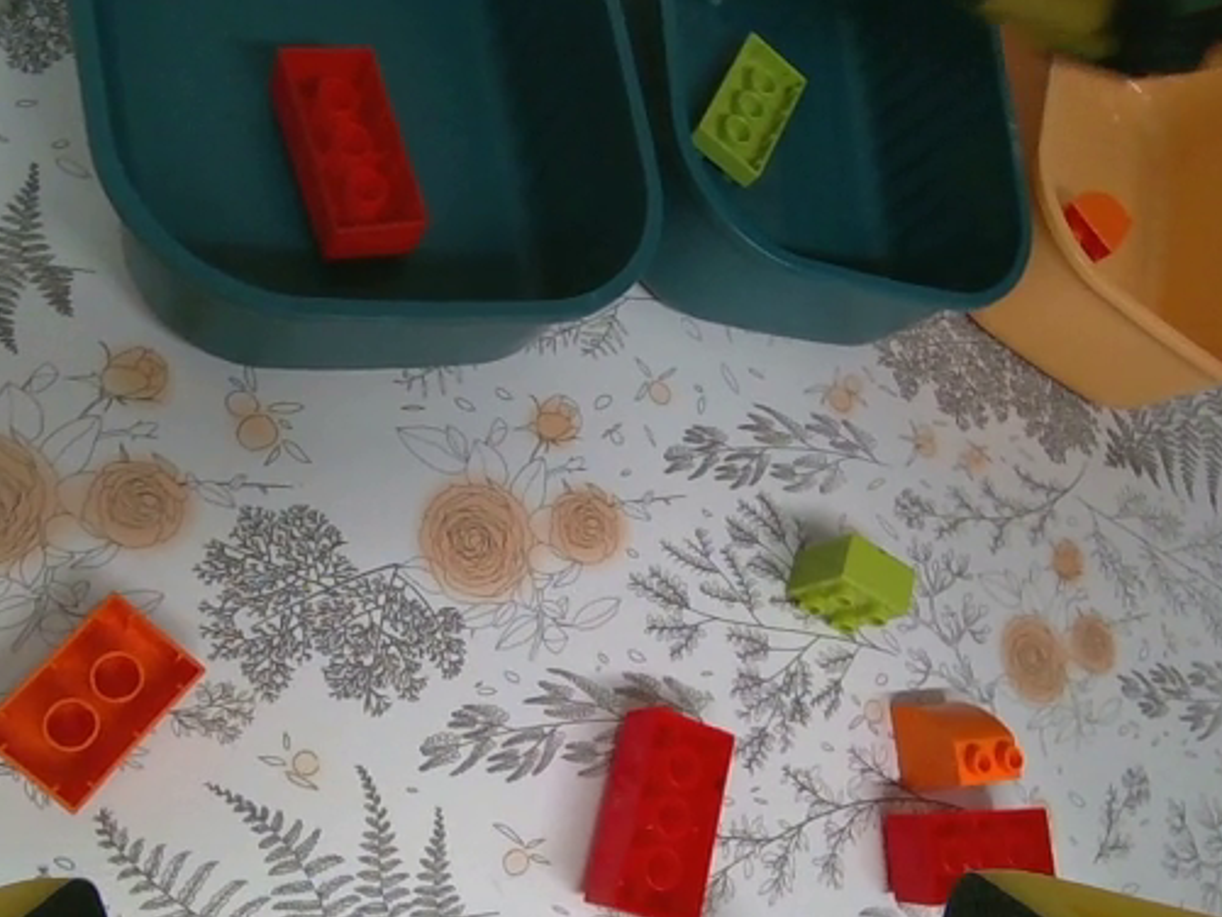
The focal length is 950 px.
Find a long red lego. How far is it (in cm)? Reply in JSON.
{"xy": [940, 845], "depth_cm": 34.1}
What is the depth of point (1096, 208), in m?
0.446
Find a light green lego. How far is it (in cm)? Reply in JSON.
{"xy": [737, 132], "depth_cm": 38.5}
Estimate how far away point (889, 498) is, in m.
0.395
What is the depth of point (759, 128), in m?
0.391
